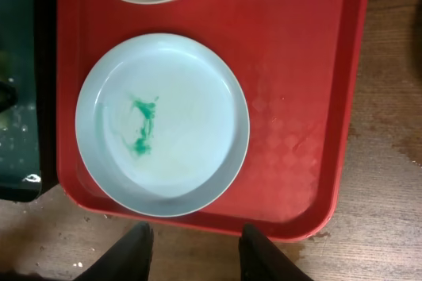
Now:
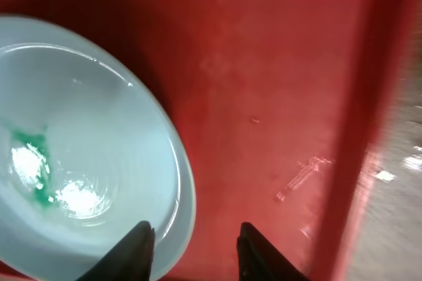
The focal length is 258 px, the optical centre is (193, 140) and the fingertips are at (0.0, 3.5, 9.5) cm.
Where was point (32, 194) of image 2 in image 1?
[133, 145]
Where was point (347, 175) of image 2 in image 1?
[335, 131]
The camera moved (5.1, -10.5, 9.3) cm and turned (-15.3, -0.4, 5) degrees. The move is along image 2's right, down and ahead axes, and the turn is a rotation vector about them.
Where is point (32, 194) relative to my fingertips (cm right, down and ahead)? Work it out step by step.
In image 1: (133, 145)
Lens distortion: small
With the camera's turn undone = (133, 145) rotated by (15.3, 0.4, -5) degrees = (131, 80)
Parallax in y = 80 - 194 = -114 px
Pixels from centre = 80 - 140 = -60 px
Depth = (focal length * move down - pixels from centre * move ahead) / parallax = (258 * (-10.5) - (-60) * 9.3) / (-114) = (-2709 - (-558)) / (-114) = -2151 / (-114) = 18.9 cm
Right of the camera = (x - centre x) * depth / focal length = (32 - 193) * 18.9 / 258 = -11.8 cm
Down from the camera = (y - centre y) * depth / focal length = (194 - 140) * 18.9 / 258 = 4.0 cm
From the fingertips = (right, down, depth) - fingertips = (-11.8, 4.0, 18.9) - (0.0, 3.5, 9.5) = (-11.8, 0.5, 9.4) cm
Between the fingers? no
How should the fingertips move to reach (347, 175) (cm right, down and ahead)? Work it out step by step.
In image 1: (335, 131)
Lens distortion: small
With the camera's turn undone = (335, 131) rotated by (15.3, 0.4, -5) degrees = (341, 46)
Parallax in y = 46 - 175 = -129 px
Pixels from centre = 46 - 140 = -94 px
Depth = (focal length * move down - pixels from centre * move ahead) / parallax = (258 * (-10.5) - (-94) * 9.3) / (-129) = (-2709 - (-874.2)) / (-129) = -1834.8 / (-129) = 14.2 cm
Right of the camera = (x - centre x) * depth / focal length = (347 - 193) * 14.2 / 258 = 8.5 cm
Down from the camera = (y - centre y) * depth / focal length = (175 - 140) * 14.2 / 258 = 1.9 cm
From the fingertips = (right, down, depth) - fingertips = (8.5, 1.9, 14.2) - (0.0, 3.5, 9.5) = (8.5, -1.6, 4.7) cm
Between the fingers? no
